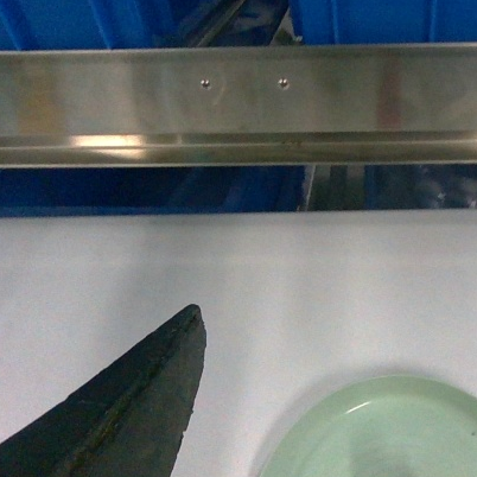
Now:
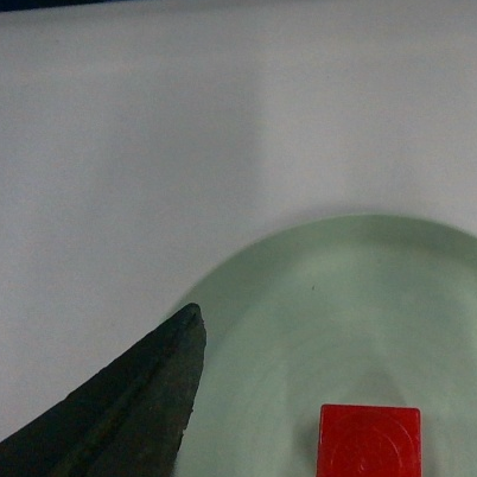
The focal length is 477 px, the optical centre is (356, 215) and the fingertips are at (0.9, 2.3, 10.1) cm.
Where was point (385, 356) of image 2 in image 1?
[415, 467]
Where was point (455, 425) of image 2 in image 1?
out of view
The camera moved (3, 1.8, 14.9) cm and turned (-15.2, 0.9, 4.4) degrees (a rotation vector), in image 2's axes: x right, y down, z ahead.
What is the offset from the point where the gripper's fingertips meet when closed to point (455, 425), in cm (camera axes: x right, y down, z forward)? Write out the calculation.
In image 1: out of view, so can't triangulate
Depth by eye ≈ 17.4 cm
Right of the camera = (x − centre x) × depth / focal length = (455 − 356) × 17.4 / 477 = 3.6 cm
Down from the camera = (y − centre y) × depth / focal length = (425 − 215) × 17.4 / 477 = 7.7 cm
Offset = (right, down, depth) − fingertips = (3.6, 7.7, 17.4) − (0.9, 2.3, 10.1) = (2.7, 5.4, 7.3) cm
Between the fingers? no
